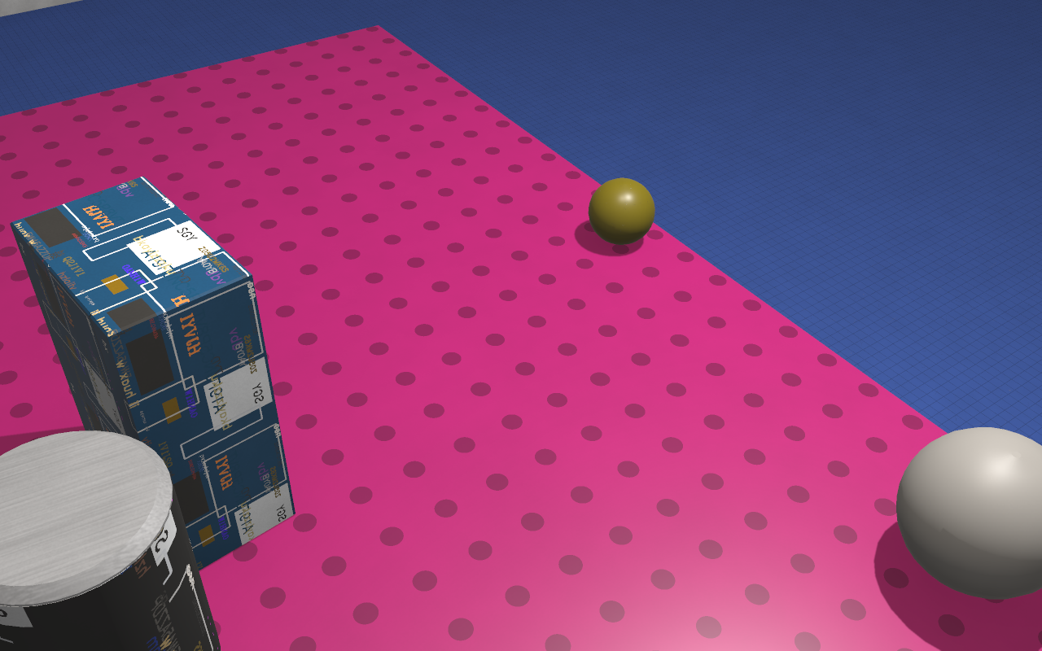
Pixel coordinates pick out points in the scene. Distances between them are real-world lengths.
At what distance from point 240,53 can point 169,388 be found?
2.045m

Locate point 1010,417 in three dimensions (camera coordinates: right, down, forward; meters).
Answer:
(0.705, 0.132, 1.416)

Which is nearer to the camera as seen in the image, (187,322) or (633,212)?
(187,322)

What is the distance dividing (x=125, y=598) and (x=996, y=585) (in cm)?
33.7

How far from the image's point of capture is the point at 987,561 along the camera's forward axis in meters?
0.401

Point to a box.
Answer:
(165, 352)

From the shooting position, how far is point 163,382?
1.218 feet

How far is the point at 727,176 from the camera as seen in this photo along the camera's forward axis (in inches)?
74.86

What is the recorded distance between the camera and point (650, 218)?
623 millimetres

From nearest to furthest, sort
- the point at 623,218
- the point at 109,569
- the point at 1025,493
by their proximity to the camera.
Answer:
the point at 109,569, the point at 1025,493, the point at 623,218

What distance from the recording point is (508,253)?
632mm

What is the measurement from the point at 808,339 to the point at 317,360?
11.16 inches

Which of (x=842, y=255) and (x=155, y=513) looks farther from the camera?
(x=842, y=255)

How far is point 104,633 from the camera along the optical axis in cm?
32.3

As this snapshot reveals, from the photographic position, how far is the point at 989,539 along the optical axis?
1.308 feet

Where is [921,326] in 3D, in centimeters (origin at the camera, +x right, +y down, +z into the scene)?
(63.7, 0.2, 156.7)

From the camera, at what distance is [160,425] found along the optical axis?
0.381 m

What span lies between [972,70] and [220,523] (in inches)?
91.13
